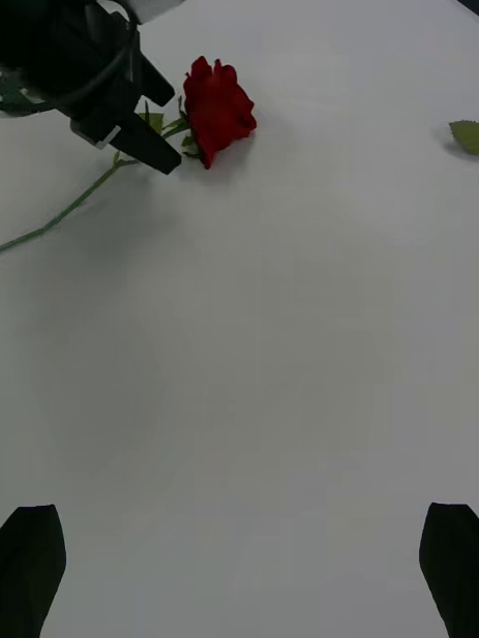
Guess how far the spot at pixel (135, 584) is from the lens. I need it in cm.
28.7 centimeters.

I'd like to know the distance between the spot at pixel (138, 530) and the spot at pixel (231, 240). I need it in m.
0.255 meters.

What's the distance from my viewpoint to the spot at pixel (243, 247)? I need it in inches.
14.8 inches.

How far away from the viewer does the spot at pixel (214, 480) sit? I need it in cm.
30.6 centimeters.

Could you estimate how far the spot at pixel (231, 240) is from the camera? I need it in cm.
38.2 centimeters.

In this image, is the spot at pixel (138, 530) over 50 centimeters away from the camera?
No.

